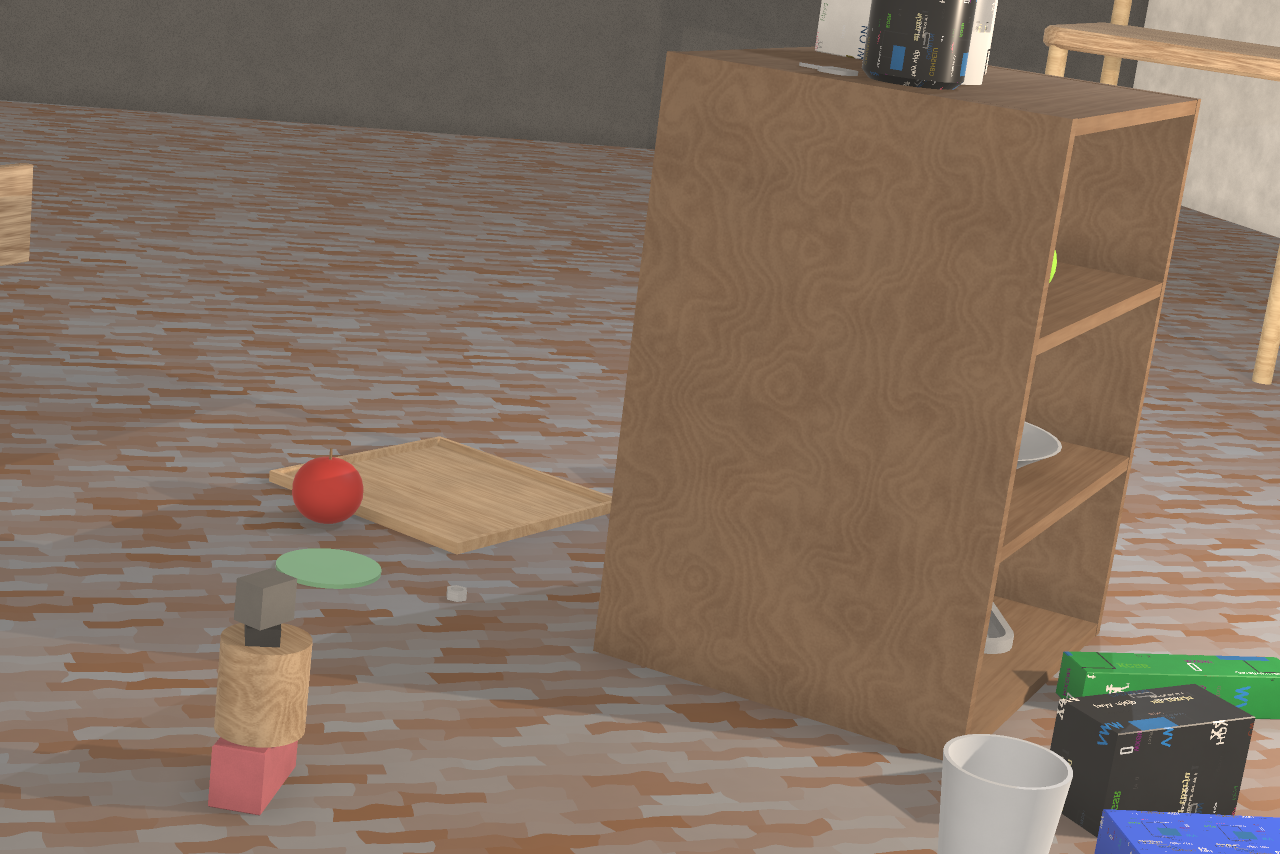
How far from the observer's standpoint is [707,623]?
1.602 metres

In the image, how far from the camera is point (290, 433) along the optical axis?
7.042ft

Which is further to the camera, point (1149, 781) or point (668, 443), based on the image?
point (668, 443)

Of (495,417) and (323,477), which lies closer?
(323,477)

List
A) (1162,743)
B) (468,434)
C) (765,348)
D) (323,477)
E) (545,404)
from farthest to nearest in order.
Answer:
(545,404), (468,434), (323,477), (765,348), (1162,743)

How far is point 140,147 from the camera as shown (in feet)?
12.602

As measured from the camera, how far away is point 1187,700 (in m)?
1.487

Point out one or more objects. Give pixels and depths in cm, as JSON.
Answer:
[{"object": "key", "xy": [831, 69], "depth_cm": 152.2}]

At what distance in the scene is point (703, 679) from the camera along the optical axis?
63.48 inches

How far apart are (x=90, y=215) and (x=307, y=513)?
1455mm

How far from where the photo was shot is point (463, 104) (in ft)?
14.884

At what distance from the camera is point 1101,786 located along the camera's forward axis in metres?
1.424

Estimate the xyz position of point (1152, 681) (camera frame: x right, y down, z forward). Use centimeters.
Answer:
(41.2, 20.4, 165.5)

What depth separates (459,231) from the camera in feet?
11.155

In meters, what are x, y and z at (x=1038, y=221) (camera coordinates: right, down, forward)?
(0.275, -0.142, 1.422)

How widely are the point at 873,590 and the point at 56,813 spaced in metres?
0.603

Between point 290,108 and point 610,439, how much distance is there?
2359mm

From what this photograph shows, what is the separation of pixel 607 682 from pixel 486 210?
83.92 inches
